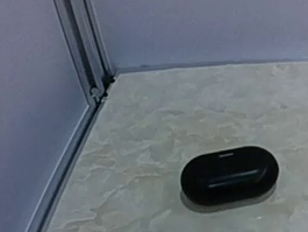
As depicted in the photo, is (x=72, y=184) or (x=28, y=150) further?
(x=28, y=150)

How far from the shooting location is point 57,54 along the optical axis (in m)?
0.418

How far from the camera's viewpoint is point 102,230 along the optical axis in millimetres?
267

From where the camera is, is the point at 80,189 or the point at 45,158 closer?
the point at 80,189

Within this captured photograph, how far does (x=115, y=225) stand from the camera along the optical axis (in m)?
0.268

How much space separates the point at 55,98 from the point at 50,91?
0.012 metres

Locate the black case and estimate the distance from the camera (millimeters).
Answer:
(229,175), 254 millimeters

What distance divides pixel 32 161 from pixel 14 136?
3.3 cm

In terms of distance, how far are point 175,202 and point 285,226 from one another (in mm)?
79

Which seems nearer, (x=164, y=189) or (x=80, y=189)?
(x=164, y=189)

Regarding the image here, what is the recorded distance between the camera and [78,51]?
1.492ft

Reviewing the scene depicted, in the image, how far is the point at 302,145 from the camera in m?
0.291

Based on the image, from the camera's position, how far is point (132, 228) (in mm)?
262

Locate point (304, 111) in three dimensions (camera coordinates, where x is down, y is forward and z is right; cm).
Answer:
(-0.6, 32.4, 12.9)

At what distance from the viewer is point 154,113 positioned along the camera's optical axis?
0.368 m

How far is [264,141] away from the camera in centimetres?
30.3

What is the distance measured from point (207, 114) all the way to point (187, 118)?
1.8cm

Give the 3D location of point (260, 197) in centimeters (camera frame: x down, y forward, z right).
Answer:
(5.5, 25.8, 7.3)
